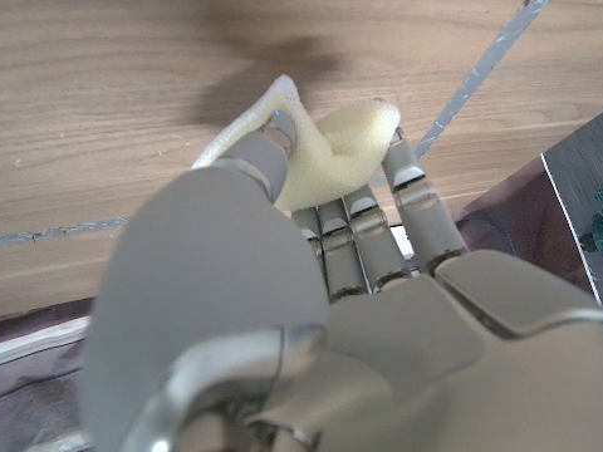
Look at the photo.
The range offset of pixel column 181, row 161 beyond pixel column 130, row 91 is 6 cm.
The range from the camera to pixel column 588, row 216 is 118 cm.
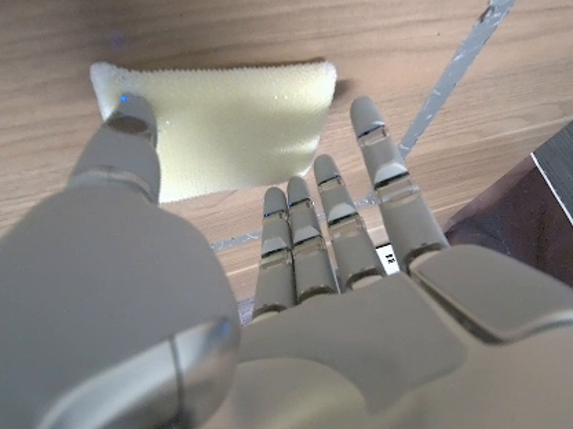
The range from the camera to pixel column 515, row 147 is 33 cm.
